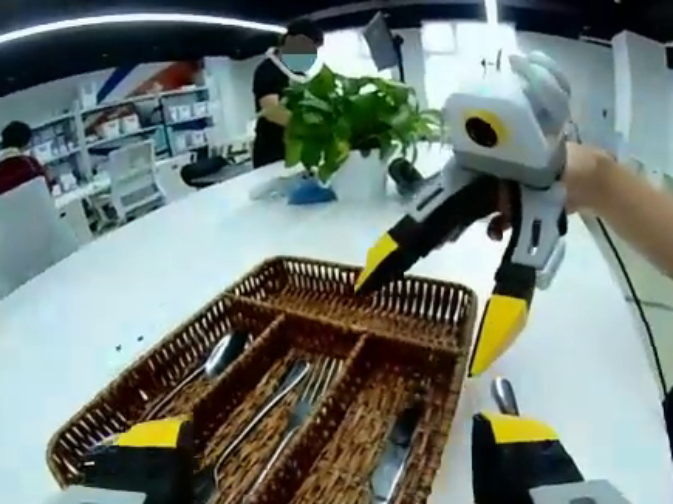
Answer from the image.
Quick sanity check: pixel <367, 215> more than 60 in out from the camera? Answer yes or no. No
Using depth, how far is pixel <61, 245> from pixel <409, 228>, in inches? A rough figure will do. About 39 in
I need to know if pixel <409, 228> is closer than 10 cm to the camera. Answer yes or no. No
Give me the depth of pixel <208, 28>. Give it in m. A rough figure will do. About 3.68 m
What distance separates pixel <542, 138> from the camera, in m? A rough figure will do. About 0.16 m
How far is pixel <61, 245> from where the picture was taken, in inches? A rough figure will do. About 28 in
